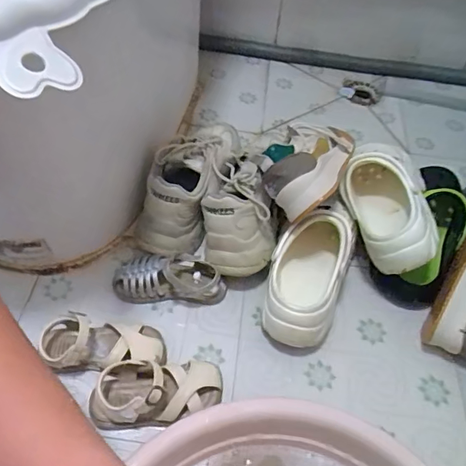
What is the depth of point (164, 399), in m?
0.511
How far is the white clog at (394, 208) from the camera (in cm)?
64.4
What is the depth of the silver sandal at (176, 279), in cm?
65.0
